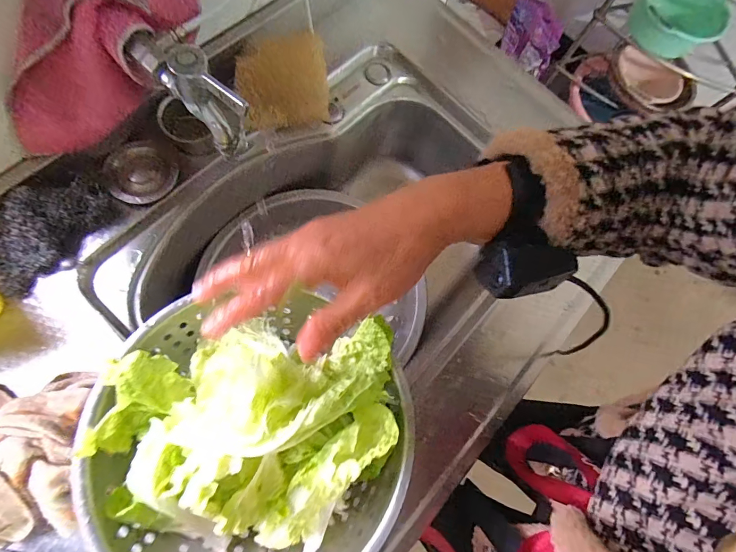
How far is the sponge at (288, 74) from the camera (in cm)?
50.8
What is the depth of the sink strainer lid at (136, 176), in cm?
46.9
